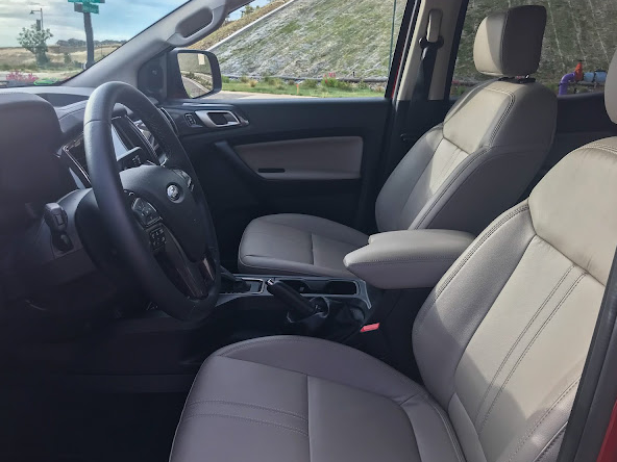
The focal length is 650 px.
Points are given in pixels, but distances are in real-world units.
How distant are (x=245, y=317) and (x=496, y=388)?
0.83m

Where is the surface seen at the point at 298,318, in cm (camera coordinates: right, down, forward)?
(-3, 24, 181)

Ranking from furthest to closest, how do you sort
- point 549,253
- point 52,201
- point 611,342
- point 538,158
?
point 538,158
point 52,201
point 549,253
point 611,342

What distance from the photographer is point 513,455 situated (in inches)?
41.9

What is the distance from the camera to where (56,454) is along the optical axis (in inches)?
69.1

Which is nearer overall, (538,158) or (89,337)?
(89,337)

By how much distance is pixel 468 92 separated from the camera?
2.42 meters

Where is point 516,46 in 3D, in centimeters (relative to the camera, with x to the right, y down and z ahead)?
(65, -58, 206)

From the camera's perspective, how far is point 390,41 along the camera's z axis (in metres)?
2.95

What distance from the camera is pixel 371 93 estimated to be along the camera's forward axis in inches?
118

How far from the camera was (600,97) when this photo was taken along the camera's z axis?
2459mm

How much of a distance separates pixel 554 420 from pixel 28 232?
115 centimetres

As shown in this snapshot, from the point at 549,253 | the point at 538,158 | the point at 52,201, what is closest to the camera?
the point at 549,253

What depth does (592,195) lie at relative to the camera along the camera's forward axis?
48.6 inches

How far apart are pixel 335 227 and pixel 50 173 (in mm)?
1365

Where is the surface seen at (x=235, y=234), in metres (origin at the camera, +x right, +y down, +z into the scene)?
(-0.33, 0.02, 2.91)

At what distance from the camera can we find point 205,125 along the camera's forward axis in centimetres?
287

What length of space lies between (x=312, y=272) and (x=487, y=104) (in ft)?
2.64

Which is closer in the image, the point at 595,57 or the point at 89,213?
the point at 89,213

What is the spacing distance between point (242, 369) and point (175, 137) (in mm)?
671

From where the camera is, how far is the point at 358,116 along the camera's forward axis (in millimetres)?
2936

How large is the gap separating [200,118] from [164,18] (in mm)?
491

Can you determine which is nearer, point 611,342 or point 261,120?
point 611,342
